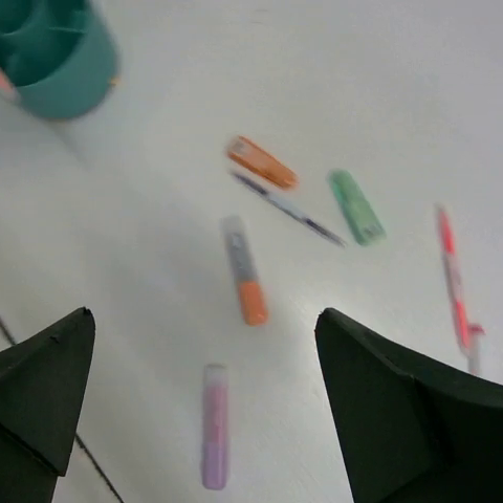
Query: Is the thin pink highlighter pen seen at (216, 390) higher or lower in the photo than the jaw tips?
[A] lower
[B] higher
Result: A
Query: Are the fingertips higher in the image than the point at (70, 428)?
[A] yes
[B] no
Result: A
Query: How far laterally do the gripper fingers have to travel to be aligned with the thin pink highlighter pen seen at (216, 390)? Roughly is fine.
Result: 7 mm to the right
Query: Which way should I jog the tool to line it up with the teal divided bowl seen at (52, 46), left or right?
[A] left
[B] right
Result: A
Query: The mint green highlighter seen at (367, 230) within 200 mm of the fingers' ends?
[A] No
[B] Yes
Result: A
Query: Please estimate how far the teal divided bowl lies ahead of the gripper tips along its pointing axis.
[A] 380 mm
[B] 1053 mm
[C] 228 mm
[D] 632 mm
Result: A
